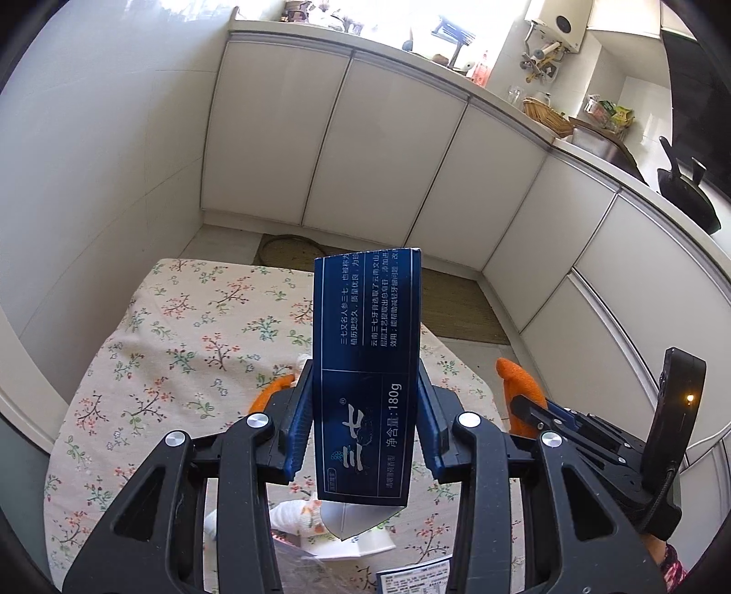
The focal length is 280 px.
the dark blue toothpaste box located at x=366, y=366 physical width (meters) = 0.039
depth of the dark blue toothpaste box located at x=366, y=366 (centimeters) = 10.1
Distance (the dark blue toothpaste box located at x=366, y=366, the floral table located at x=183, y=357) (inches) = 11.8
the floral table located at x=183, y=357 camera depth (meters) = 0.292
